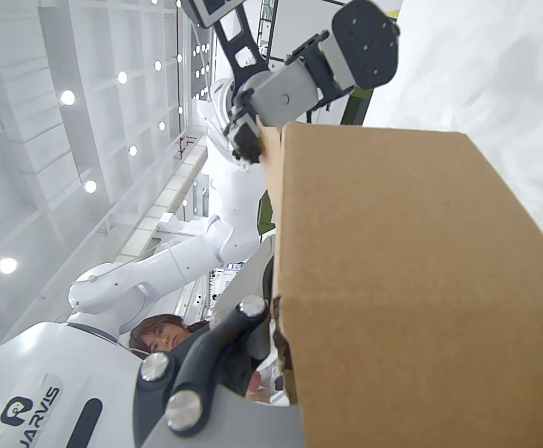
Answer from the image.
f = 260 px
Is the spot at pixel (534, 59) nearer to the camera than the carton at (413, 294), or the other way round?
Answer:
The carton at (413, 294).
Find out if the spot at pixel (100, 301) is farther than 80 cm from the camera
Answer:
no
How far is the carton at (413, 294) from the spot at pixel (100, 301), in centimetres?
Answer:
Somewhere around 55.3 cm.
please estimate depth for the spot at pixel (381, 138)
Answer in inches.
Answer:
3.9 in or so.
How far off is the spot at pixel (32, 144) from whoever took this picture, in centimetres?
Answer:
395.2 cm or so.
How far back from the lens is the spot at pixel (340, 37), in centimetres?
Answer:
It's about 17.6 cm away.
